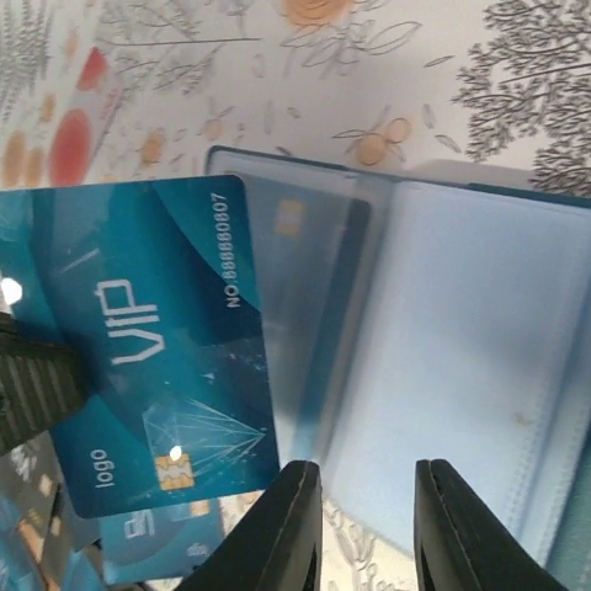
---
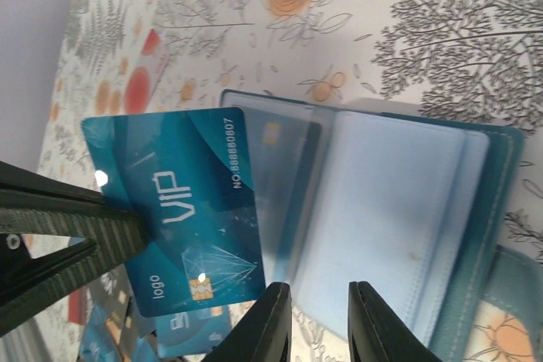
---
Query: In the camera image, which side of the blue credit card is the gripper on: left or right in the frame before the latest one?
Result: right
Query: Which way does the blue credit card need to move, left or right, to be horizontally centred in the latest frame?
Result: right
